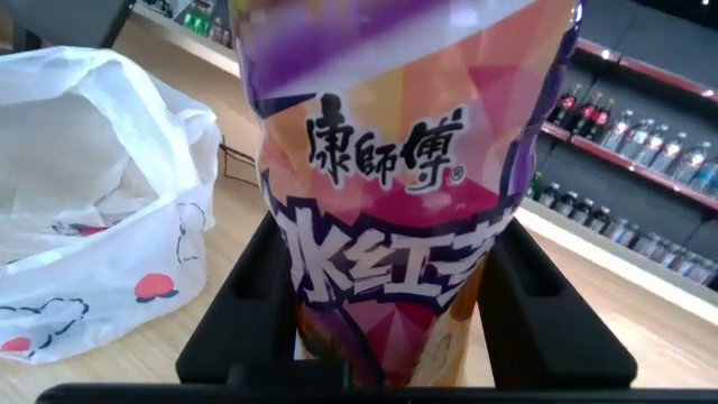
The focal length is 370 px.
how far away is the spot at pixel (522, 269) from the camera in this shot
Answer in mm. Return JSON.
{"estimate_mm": 89}

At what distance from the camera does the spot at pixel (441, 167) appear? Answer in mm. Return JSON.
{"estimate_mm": 62}

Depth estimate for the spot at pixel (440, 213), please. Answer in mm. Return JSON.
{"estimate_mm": 66}

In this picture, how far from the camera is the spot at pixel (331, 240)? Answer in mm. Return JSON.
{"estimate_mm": 70}

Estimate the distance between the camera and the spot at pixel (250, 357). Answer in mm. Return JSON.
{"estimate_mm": 66}

